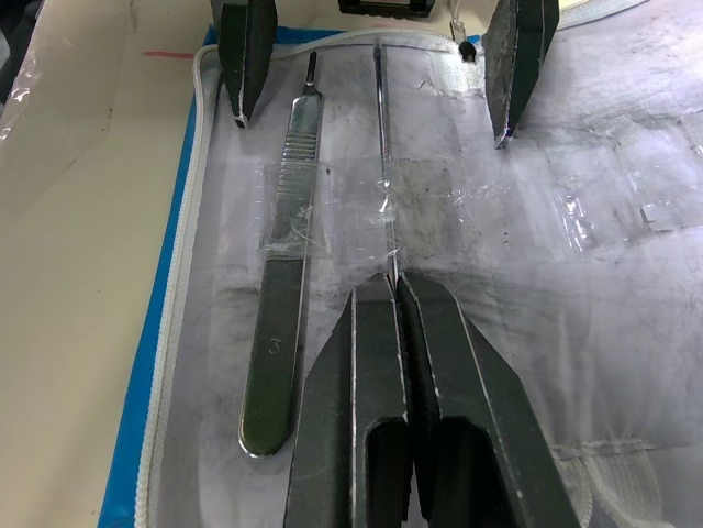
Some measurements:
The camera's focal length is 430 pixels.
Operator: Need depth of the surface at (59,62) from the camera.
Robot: roughly 13.5 cm
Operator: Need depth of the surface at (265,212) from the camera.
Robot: roughly 11.1 cm
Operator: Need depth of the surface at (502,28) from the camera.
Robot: roughly 12.3 cm
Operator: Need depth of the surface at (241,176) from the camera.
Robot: roughly 11.5 cm
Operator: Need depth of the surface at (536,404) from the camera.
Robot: roughly 9.1 cm
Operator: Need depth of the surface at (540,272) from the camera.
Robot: roughly 10.0 cm
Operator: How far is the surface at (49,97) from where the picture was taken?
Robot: roughly 12.7 cm
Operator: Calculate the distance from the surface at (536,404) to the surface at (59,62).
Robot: roughly 16.6 cm
